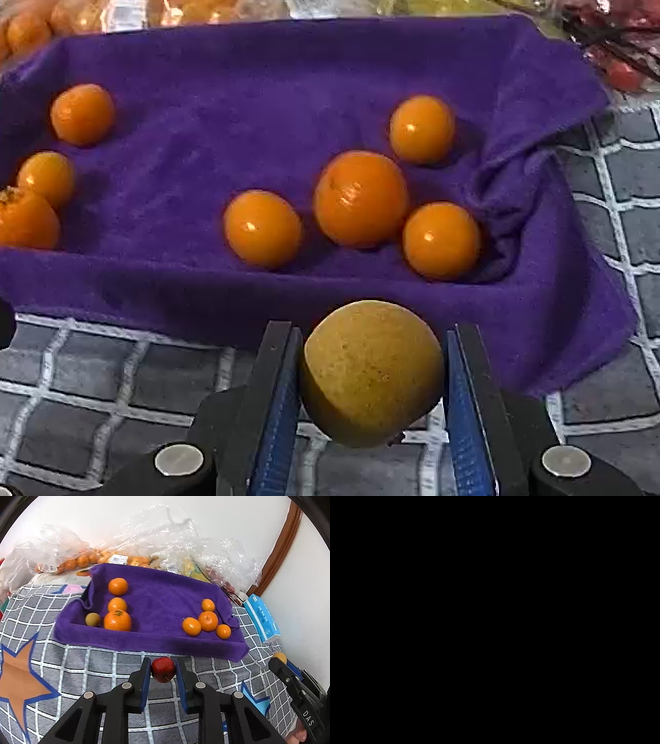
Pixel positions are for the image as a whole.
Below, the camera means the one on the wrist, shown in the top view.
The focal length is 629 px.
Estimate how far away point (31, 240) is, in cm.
27.2
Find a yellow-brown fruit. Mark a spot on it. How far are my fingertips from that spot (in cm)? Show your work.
Where the fingertips would meet: pixel (377, 356), depth ~ 12.9 cm
Yellow-brown fruit: pixel (374, 371), depth ~ 10.5 cm
Ahead = object depth - fingertip depth = 10.5 - 12.9 = -2.4 cm
Right of the fingertips ~ -0.1 cm
Down from the fingertips ~ -0.4 cm
Straight-line distance = sqrt(ahead**2 + right**2 + down**2) = sqrt((-2.4)**2 + (-0.1)**2 + (-0.4)**2) = 2.4 cm
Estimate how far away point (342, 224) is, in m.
0.27
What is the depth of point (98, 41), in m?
0.41
